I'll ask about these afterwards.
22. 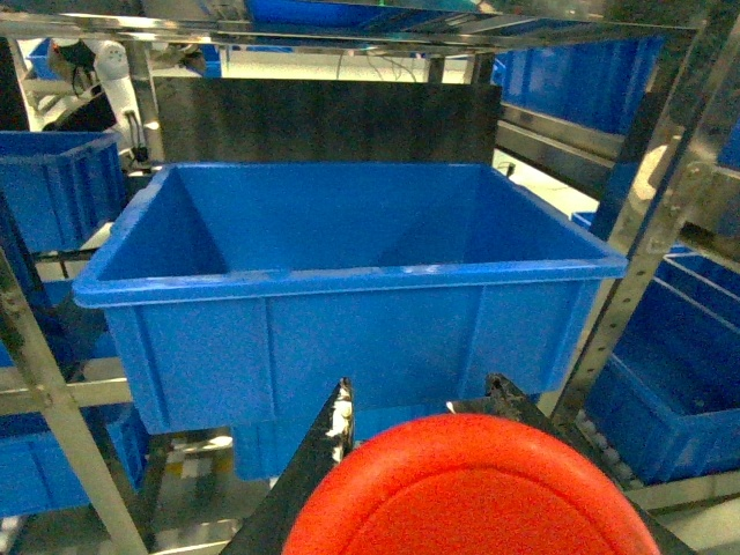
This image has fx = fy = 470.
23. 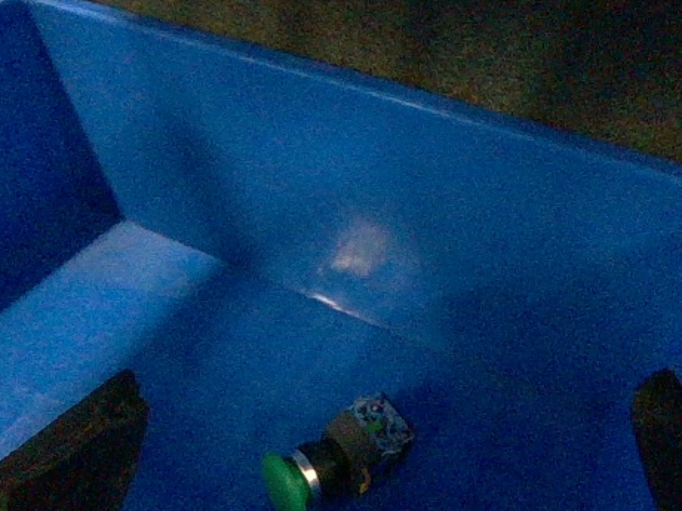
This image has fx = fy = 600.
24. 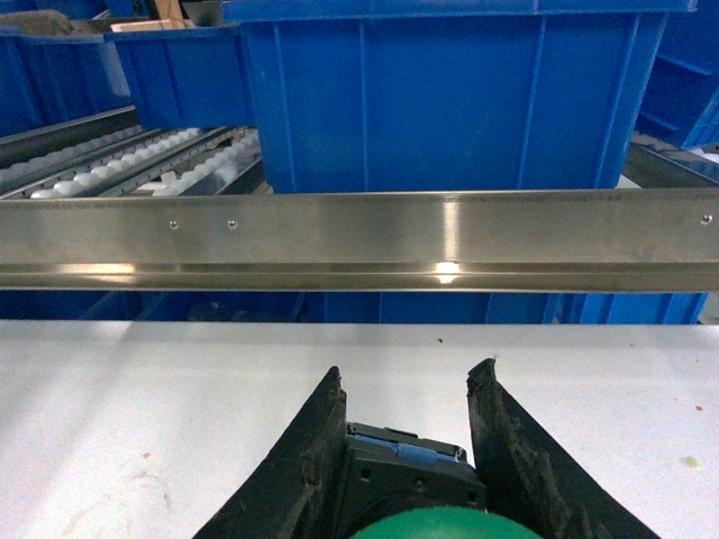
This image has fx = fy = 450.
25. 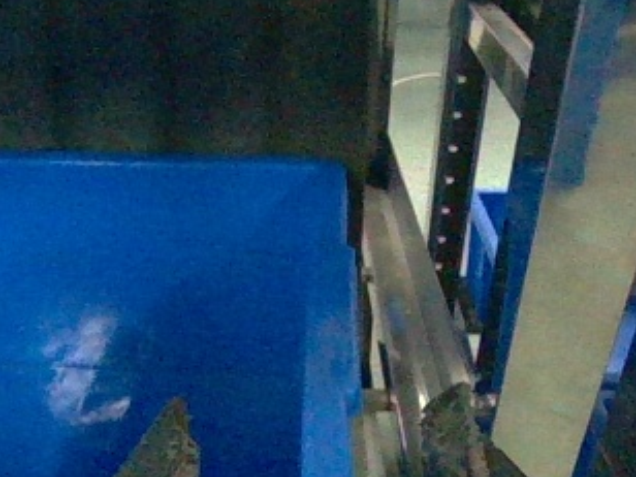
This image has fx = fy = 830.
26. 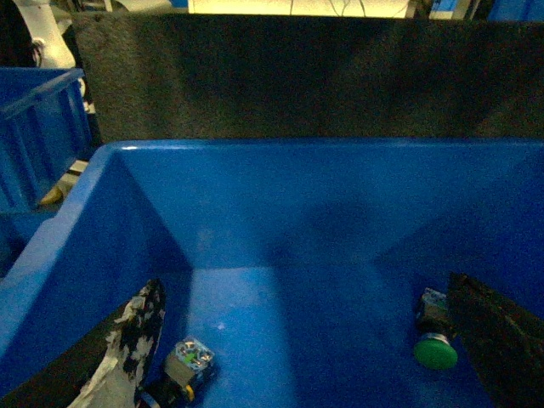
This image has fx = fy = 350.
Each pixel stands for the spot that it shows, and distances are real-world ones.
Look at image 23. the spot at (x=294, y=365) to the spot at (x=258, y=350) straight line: 1.0 inches
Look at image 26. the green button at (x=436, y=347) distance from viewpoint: 12.4 inches
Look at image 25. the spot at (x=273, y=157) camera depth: 21.1 inches
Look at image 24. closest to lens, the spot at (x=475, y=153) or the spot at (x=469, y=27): the spot at (x=469, y=27)
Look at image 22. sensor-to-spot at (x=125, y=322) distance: 14.2 inches
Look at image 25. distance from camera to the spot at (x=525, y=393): 12.5 inches
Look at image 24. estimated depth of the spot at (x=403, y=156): 15.5 inches
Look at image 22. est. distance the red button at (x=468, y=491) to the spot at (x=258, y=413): 15.6 inches
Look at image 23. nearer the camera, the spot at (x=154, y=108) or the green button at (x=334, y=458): the green button at (x=334, y=458)
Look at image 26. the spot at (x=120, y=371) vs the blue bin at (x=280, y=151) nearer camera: the spot at (x=120, y=371)
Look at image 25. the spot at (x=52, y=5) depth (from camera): 19.7 inches
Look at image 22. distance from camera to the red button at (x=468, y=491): 2.6 inches
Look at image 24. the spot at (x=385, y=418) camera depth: 16.4 inches
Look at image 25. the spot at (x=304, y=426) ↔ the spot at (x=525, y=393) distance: 3.3 inches
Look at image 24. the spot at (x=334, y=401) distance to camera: 3.3 inches
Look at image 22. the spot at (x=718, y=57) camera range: 18.1 inches
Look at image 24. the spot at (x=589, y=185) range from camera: 15.8 inches
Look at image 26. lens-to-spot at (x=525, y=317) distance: 3.1 inches
